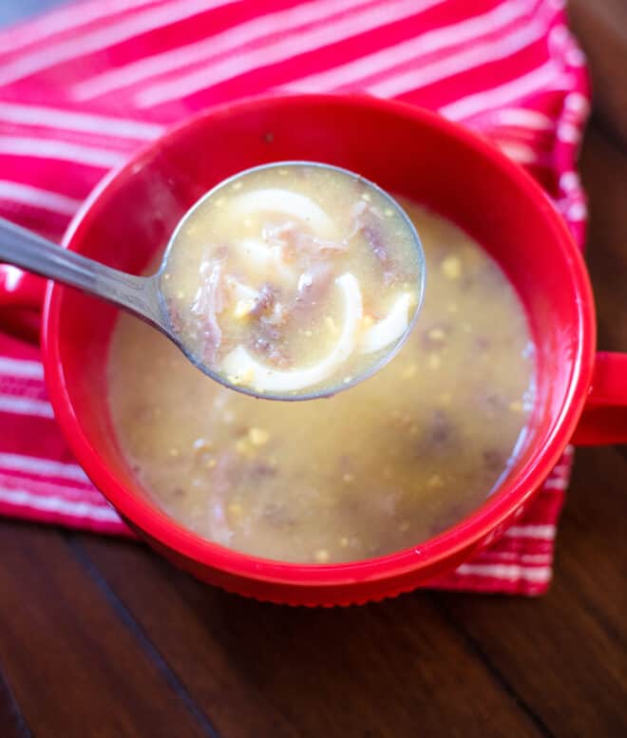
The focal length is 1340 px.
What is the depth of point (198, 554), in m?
0.269
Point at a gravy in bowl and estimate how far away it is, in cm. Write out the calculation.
Pixel: (339, 439)
Edge pixels: (142, 482), (533, 370)
Size in the image = √((533 - 142)² + (482 - 370)²) = 407 px
Physical size ≈ 9.4 cm
Distance = focal length · physical size / size in the image = 1340 · 9.4 / 407 = 30.9 cm
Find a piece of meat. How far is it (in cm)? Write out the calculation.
Pixel: (210, 307)
Edge pixels: (209, 363), (211, 262)
Size in the image = √((211 - 209)² + (363 - 262)²) = 101 px
Physical size ≈ 2.2 cm
Distance = focal length · physical size / size in the image = 1340 · 2.2 / 101 = 29.2 cm
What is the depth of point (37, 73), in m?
0.352
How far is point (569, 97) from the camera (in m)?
0.342
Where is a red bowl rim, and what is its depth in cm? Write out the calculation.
Pixel: (353, 569)
Edge pixels: (68, 444), (593, 337)
Size in the image = √((593 - 68)² + (444 - 337)²) = 536 px
Physical size ≈ 11.0 cm
Distance = focal length · physical size / size in the image = 1340 · 11.0 / 536 = 27.5 cm
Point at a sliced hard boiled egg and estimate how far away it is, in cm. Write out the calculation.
Pixel: (310, 374)
Edge pixels: (235, 384), (362, 313)
Size in the image = √((362 - 235)² + (384 - 313)²) = 145 px
Physical size ≈ 3.1 cm
Distance = focal length · physical size / size in the image = 1340 · 3.1 / 145 = 28.6 cm
